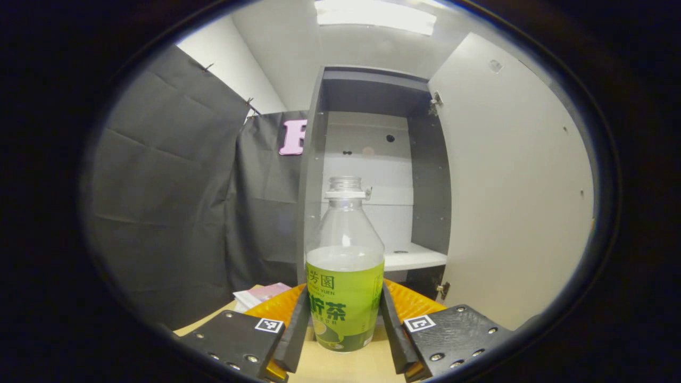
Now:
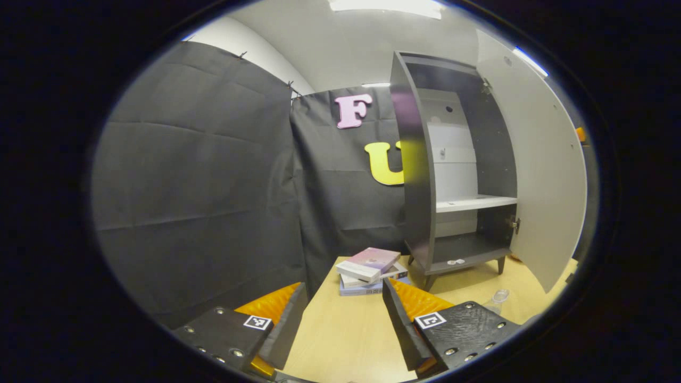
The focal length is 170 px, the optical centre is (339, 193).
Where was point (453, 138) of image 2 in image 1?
[387, 174]
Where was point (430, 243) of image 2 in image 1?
hidden
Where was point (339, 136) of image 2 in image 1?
[278, 163]
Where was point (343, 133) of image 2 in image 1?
[283, 160]
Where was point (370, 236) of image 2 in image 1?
[292, 270]
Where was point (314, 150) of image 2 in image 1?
[250, 174]
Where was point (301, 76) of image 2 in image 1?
[275, 93]
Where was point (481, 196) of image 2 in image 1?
[415, 244]
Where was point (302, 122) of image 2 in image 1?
[246, 143]
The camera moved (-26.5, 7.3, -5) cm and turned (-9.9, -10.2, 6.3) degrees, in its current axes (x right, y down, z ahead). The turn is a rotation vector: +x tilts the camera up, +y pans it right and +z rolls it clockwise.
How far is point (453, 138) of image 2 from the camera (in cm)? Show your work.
Same point in image 1: (387, 174)
Lens distortion: too large to triangulate
Depth ≈ 65.5 cm
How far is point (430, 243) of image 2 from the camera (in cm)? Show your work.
Same point in image 1: hidden, so can't triangulate
Depth ≈ 41.8 cm
